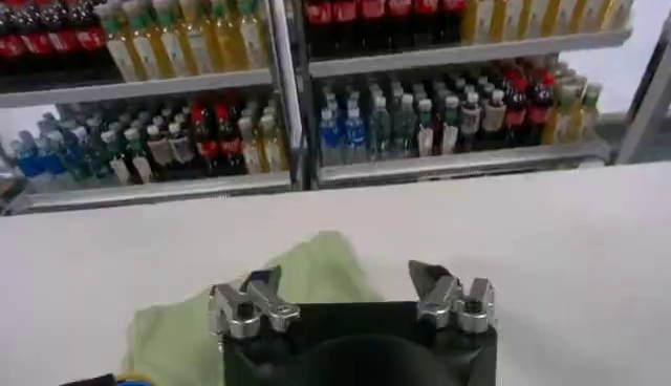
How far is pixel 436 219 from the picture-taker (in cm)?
31.2

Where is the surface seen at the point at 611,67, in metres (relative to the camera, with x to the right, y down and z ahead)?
(1.180, -0.572, 1.489)

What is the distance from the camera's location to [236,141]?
1.093m

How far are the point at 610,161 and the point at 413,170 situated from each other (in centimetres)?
59.4

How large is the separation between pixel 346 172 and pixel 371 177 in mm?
81

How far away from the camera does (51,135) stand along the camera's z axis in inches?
41.86

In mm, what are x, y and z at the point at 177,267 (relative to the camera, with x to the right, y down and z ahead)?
(-136, 57, 289)

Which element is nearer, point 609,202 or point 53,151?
point 609,202

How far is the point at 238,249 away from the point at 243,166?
0.898 meters

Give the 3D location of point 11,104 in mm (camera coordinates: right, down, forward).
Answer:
(-944, -273, 988)

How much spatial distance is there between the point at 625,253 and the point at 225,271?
314 millimetres

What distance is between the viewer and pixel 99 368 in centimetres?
22.3

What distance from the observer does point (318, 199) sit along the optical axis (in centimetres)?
34.8

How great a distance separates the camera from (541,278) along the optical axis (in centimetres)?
25.3

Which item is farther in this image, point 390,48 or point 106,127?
point 106,127

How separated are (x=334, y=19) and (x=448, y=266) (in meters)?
0.856

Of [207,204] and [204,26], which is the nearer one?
[207,204]

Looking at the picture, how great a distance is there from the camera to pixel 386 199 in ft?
1.116

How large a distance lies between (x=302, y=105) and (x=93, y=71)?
1.990ft

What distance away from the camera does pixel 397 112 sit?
106.9 cm

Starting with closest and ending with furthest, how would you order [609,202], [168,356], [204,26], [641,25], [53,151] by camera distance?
[168,356]
[609,202]
[204,26]
[53,151]
[641,25]

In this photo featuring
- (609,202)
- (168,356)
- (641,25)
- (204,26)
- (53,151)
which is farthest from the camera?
(641,25)

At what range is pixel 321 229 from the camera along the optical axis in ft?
1.032
